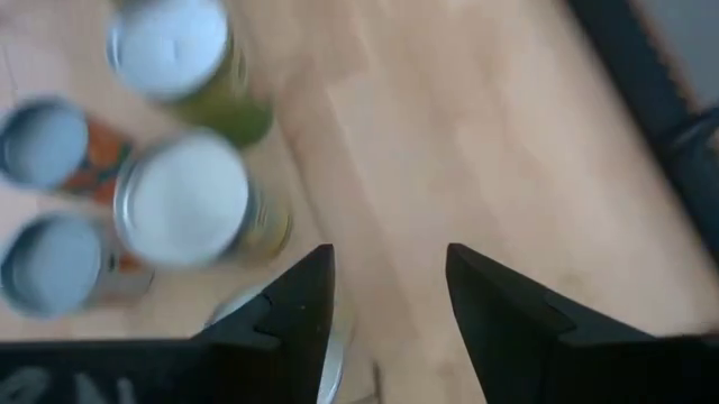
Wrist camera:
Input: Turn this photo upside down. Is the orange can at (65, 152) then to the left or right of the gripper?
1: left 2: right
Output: 2
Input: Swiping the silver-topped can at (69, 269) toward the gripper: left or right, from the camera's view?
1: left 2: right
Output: 2
